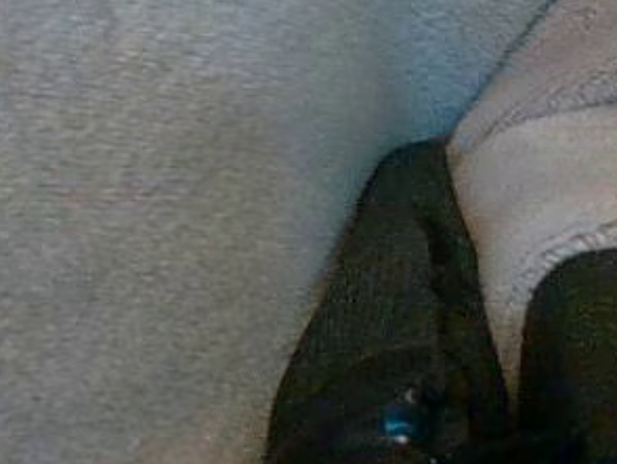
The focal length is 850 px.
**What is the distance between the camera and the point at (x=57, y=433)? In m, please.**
0.071 m

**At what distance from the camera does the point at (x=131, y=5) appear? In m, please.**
0.066 m

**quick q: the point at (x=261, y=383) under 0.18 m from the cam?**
yes

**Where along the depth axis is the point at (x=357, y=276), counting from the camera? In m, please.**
0.068 m

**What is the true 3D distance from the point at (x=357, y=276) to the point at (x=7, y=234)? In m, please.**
0.026 m

